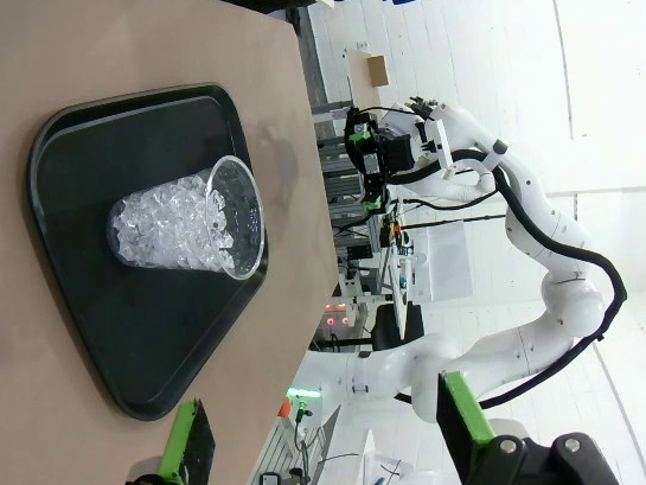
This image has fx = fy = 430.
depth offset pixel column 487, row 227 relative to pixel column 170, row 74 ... 3.8m.
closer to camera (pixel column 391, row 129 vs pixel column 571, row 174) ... Pixel column 391, row 129.
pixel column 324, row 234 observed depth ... 0.9m.
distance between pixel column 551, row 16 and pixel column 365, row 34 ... 1.9m.
